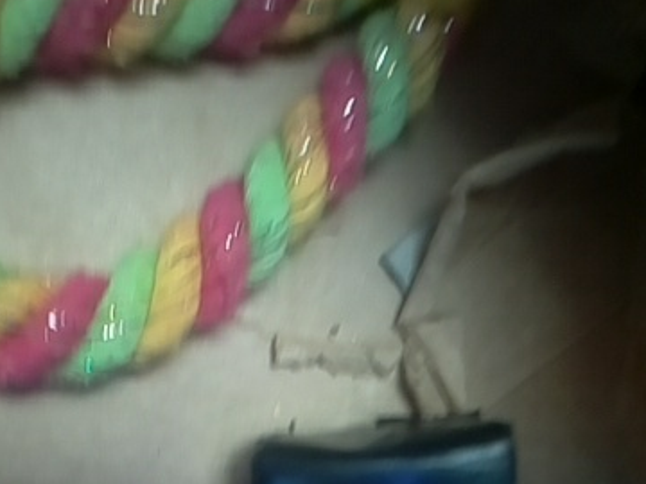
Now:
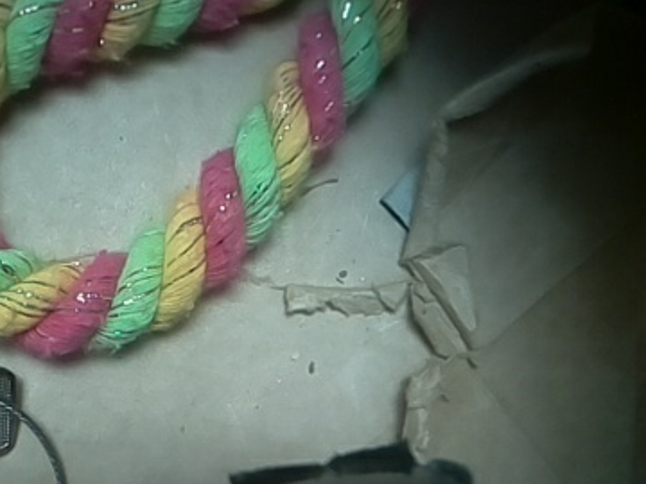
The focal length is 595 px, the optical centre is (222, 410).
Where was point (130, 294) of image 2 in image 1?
[110, 324]
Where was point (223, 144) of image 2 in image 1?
[228, 174]
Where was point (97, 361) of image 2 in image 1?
[55, 396]
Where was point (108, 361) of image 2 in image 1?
[67, 397]
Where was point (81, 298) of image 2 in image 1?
[53, 324]
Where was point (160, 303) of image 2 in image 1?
[143, 339]
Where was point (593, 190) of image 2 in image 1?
[582, 278]
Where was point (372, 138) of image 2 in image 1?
[377, 195]
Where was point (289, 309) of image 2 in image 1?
[276, 360]
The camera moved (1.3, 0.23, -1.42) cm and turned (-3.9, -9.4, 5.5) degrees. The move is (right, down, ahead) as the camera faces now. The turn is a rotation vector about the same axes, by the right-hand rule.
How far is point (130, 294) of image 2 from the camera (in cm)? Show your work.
Match in image 1: (110, 324)
Lens distortion: small
Without the rotation = (110, 324) rotated by (3.9, 9.4, -5.5) degrees = (199, 291)
Shift in x = 199 − 130 = 69 px
Pixels from centre = 199 − 222 = -23 px
Depth = (focal length × move right − pixels from centre × move ahead) ÷ shift = (595 × 1.3 − (-23) × (-1.42)) ÷ 69 = (773.5 − 32.66) ÷ 69 = 740.84 ÷ 69 = 10.7 cm
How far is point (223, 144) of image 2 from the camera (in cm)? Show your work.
Match in image 1: (228, 174)
Lens distortion: small
Without the rotation = (228, 174) rotated by (3.9, 9.4, -5.5) degrees = (302, 118)
Shift in x = 302 − 223 = 79 px
Pixels from centre = 302 − 222 = 80 px
Depth = (focal length × move right − pixels from centre × move ahead) ÷ shift = (595 × 1.3 − 80 × (-1.42)) ÷ 79 = (773.5 − (-113.6)) ÷ 79 = 887.1 ÷ 79 = 11.2 cm
